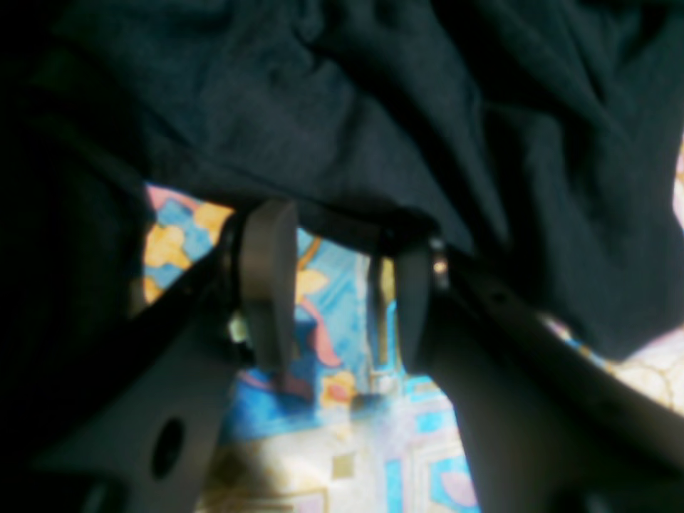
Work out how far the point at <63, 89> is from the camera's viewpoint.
8.9 centimetres
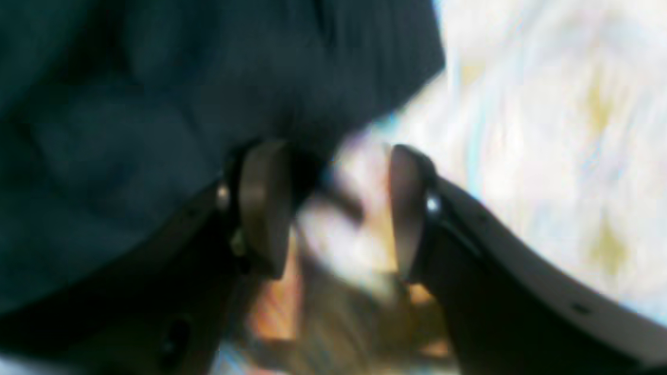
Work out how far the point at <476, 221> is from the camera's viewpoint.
7.6 centimetres
